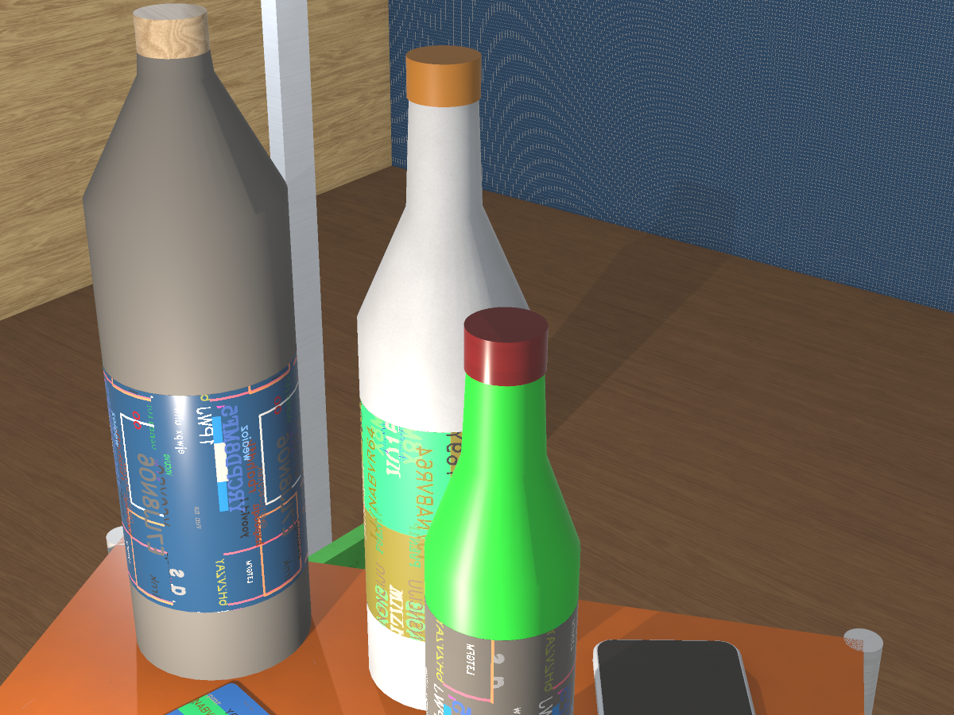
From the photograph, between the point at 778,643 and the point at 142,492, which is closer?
the point at 142,492

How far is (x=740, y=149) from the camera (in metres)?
4.20

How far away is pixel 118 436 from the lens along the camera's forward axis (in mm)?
649

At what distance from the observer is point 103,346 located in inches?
24.97

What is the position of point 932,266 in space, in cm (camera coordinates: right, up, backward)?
(126.1, 25.2, -396.7)

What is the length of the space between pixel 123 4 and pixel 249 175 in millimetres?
3562

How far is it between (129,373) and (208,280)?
0.06 meters

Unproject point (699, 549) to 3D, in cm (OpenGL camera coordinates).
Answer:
(45.4, -39.2, -293.1)

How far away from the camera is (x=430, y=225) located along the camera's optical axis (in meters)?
0.58

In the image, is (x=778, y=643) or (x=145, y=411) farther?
(x=778, y=643)

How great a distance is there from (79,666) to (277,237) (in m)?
0.24

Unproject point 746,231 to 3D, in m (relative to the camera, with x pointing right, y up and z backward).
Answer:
(0.807, 0.377, -4.289)

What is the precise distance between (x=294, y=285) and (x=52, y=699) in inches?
63.53

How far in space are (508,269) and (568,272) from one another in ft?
11.92

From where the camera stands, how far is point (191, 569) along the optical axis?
0.66m

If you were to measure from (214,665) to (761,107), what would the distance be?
3659mm

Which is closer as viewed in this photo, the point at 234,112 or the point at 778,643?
the point at 234,112

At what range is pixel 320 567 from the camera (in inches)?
30.50

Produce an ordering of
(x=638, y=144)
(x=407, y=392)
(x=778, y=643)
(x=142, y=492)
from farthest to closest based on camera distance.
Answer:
(x=638, y=144)
(x=778, y=643)
(x=142, y=492)
(x=407, y=392)

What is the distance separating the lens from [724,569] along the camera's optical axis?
2.87 m

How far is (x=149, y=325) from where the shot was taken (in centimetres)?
60.8

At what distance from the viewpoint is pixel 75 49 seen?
12.639 ft

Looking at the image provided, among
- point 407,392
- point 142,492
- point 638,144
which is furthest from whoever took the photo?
point 638,144
